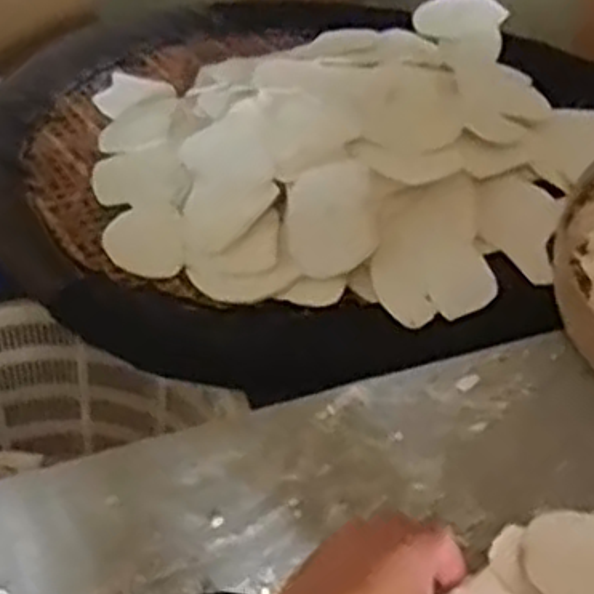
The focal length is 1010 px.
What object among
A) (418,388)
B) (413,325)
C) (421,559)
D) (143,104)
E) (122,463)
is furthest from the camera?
(143,104)

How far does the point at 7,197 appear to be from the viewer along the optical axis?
4.139 feet

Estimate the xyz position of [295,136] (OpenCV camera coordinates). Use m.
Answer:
(-0.003, -0.184, 1.188)

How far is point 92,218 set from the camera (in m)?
1.239

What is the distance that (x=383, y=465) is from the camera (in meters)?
0.608

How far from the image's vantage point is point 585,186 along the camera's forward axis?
75.7 cm

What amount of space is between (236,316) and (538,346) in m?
0.502

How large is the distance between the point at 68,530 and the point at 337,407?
18.4cm

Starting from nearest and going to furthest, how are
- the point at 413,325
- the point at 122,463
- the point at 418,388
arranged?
the point at 122,463 < the point at 418,388 < the point at 413,325

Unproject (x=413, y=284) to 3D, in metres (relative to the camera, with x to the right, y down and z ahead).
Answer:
(0.128, -0.013, 1.129)

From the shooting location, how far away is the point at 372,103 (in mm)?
1219

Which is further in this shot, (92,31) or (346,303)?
(92,31)

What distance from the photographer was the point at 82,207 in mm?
1259

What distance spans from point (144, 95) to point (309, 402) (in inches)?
37.08

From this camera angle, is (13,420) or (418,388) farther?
(13,420)

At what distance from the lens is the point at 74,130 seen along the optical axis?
139.7cm

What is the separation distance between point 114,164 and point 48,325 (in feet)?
0.856

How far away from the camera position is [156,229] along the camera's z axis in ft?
3.942

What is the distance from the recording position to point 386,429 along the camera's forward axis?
2.053 feet

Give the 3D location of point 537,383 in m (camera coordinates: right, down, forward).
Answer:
(0.155, 0.056, 0.666)

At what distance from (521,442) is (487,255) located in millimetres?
561

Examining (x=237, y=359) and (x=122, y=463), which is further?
(x=237, y=359)

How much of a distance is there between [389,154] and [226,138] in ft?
0.658
